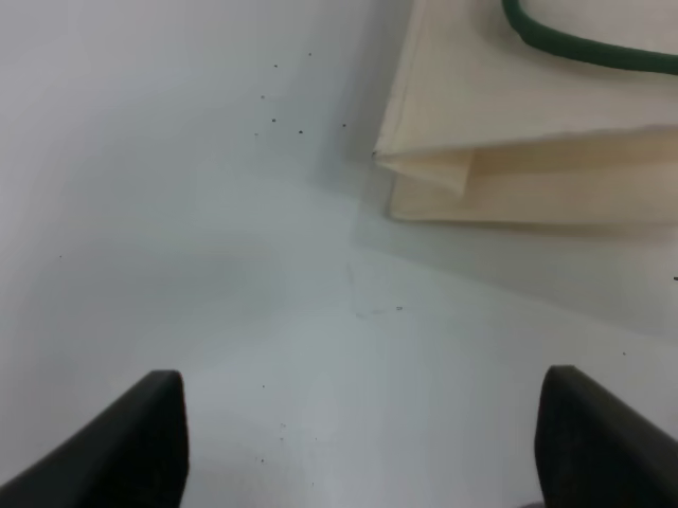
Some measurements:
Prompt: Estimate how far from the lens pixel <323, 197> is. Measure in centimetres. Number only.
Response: 44.4

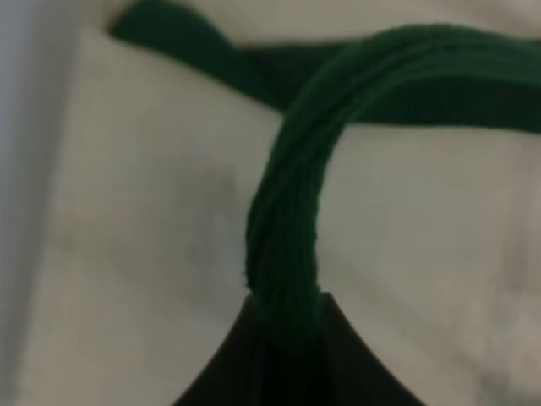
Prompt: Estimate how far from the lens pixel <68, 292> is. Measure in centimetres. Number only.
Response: 27.9

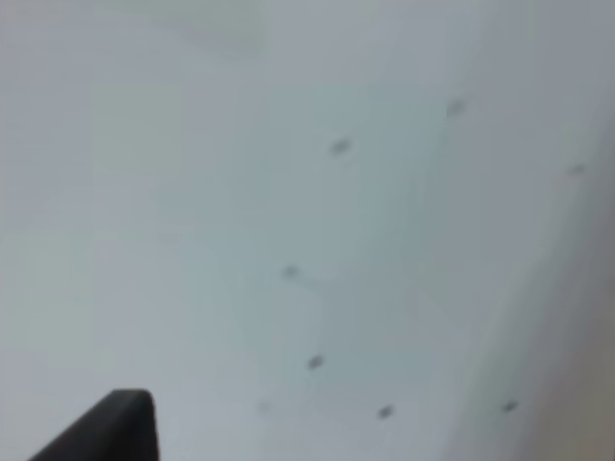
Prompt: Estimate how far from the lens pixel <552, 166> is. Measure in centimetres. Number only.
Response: 20.8

